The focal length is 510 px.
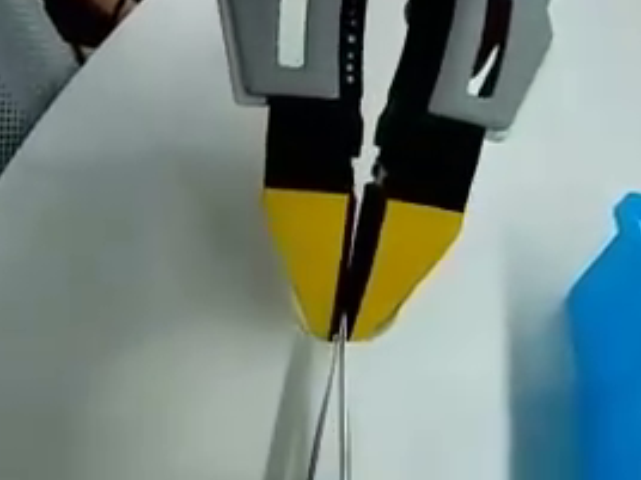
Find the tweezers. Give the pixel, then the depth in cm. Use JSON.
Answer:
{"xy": [343, 431], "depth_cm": 13.5}

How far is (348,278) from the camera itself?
13.8 cm

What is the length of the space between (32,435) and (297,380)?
0.276ft

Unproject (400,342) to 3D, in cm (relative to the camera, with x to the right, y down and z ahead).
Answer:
(2.6, 3.4, 16.1)

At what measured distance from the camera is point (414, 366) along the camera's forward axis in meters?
0.16

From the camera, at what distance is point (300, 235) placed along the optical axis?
124 millimetres

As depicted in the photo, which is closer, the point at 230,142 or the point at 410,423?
the point at 410,423

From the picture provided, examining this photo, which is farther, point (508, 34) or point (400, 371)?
point (400, 371)

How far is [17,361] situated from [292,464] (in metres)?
0.09

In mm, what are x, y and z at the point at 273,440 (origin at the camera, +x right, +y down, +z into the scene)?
(-14, 57, 136)

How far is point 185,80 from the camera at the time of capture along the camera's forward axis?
232 millimetres

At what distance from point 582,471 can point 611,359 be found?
39 mm

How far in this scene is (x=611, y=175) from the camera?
0.24 m

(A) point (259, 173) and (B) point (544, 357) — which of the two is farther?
(A) point (259, 173)

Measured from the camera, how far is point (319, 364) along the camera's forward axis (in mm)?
153

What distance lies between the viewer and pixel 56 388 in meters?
0.14

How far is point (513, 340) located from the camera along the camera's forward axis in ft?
0.55

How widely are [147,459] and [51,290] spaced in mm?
68
